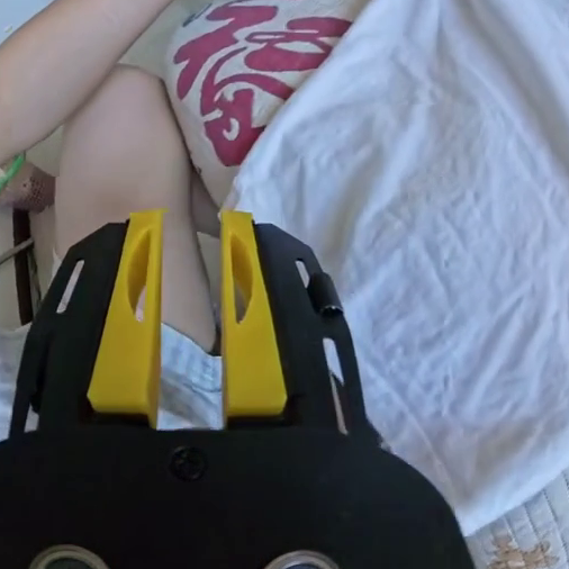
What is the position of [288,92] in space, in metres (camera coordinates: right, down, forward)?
(0.009, -0.134, 0.201)

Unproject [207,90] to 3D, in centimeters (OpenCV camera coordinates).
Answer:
(-5.9, -16.3, 22.8)

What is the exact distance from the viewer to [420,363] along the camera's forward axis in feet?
0.548

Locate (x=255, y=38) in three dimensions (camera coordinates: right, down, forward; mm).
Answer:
(-12, -200, 211)

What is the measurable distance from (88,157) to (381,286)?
0.947ft

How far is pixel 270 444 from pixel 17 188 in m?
1.279

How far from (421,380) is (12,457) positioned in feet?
0.578

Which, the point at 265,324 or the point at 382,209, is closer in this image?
the point at 265,324

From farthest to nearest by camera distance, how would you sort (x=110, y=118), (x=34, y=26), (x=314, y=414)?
(x=110, y=118)
(x=34, y=26)
(x=314, y=414)

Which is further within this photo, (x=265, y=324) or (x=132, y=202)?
(x=132, y=202)

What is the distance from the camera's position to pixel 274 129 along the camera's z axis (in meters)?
0.200

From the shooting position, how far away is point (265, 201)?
0.703ft

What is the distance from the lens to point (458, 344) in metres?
0.156

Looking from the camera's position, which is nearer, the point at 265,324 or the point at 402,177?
the point at 265,324

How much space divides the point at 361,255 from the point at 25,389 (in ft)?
0.550

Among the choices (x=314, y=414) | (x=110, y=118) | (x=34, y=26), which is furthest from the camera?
(x=110, y=118)

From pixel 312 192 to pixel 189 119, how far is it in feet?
0.478

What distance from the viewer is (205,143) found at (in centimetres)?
24.4

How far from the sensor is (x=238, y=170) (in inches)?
8.99

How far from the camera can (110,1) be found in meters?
0.164

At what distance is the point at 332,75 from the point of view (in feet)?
0.625

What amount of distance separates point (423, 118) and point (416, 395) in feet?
0.512

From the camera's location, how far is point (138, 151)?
0.263 meters
